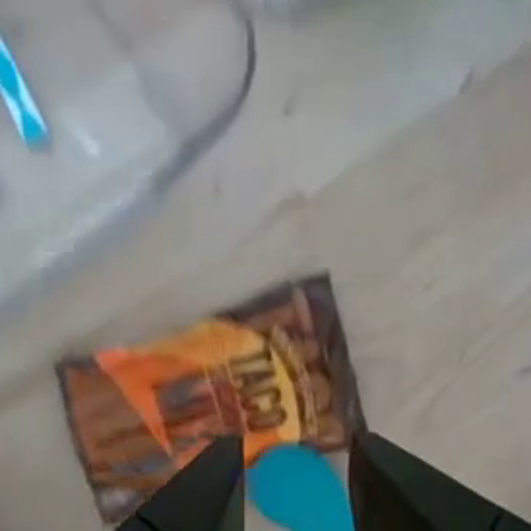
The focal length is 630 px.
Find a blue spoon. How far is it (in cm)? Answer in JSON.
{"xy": [295, 489], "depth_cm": 27.1}
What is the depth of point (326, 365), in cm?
27.1
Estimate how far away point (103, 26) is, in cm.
25.6
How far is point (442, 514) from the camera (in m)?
0.07
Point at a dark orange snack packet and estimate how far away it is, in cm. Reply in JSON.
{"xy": [249, 376], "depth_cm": 25.7}
